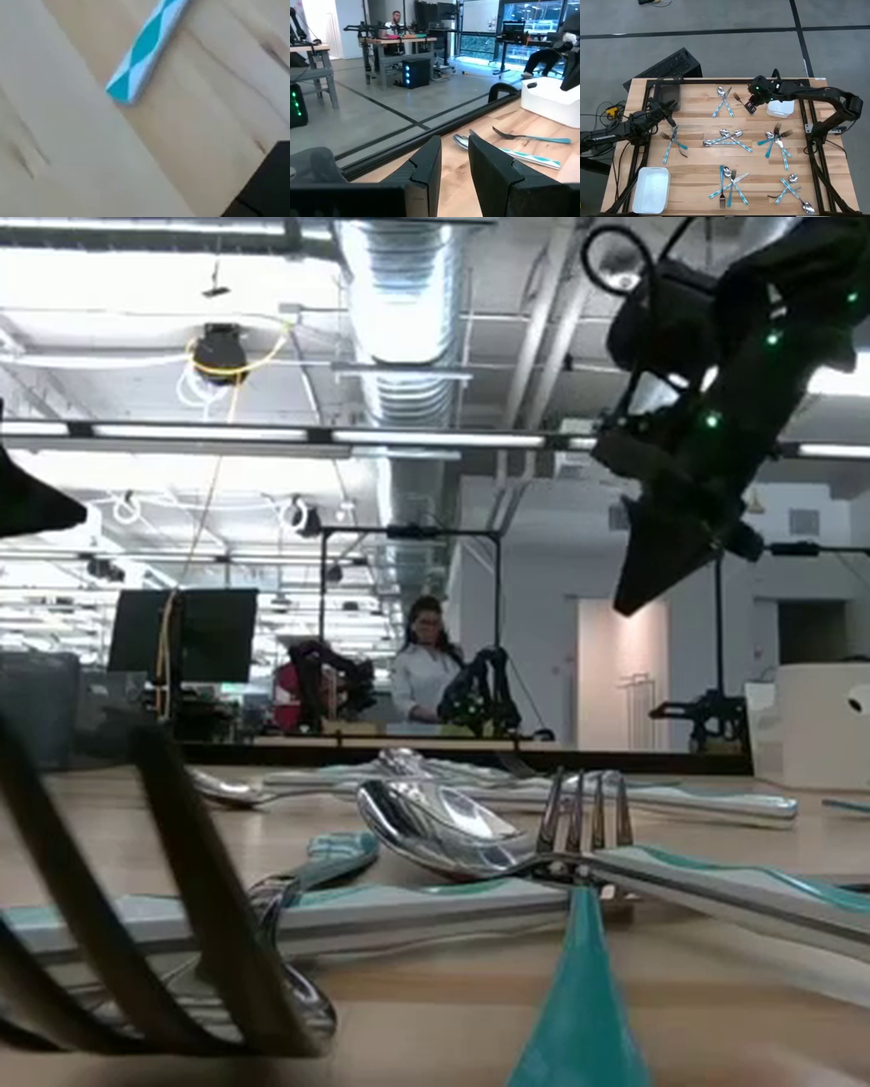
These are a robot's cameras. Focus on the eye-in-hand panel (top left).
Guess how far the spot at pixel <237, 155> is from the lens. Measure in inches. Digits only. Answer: 8.9
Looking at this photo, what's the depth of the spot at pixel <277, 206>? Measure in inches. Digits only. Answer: 2.8
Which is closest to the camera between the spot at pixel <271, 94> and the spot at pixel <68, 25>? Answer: spot at pixel <271, 94>
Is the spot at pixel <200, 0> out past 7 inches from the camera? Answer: yes
